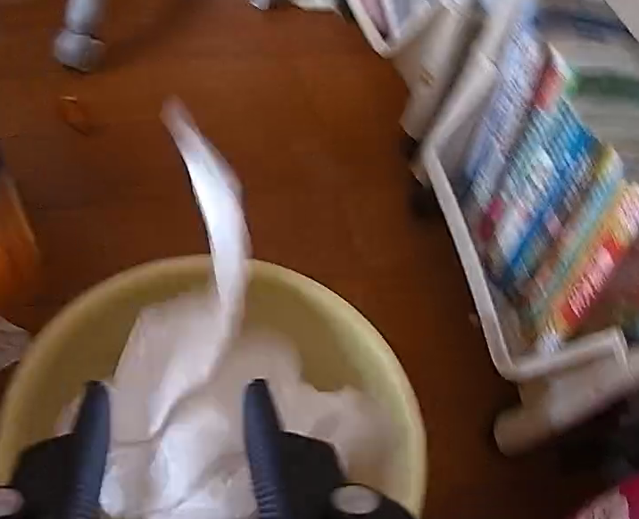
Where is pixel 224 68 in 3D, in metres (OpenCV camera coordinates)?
(-0.126, -0.272, 0.740)

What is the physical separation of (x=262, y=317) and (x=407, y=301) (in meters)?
0.315

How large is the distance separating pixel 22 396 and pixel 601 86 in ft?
1.726

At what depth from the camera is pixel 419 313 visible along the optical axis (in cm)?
60.6

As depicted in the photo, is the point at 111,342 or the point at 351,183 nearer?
the point at 111,342

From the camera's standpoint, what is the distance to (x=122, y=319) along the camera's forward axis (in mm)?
283

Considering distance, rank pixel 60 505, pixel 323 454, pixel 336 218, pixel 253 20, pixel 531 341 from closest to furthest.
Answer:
pixel 60 505 < pixel 323 454 < pixel 531 341 < pixel 336 218 < pixel 253 20

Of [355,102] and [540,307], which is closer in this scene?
[540,307]

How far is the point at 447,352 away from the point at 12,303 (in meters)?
0.472

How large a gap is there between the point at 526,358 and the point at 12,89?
70.7 cm

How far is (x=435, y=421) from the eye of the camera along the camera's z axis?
54.7 cm

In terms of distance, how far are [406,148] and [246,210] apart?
0.230m

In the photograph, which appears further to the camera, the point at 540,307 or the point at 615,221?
the point at 540,307

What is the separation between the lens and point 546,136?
477 mm

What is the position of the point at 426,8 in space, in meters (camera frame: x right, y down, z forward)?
(0.133, -0.276, 0.566)

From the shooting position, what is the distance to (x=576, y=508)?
0.526 meters

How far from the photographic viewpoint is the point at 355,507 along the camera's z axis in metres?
0.084

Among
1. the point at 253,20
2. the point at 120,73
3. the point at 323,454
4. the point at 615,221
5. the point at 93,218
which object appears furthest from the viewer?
the point at 253,20

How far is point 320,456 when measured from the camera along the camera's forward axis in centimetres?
10.0

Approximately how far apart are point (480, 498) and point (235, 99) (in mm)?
571

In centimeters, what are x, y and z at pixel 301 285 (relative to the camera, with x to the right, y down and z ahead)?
(-1.0, 1.4, 30.0)

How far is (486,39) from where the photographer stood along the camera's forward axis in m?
0.484

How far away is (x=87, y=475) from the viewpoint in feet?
0.277
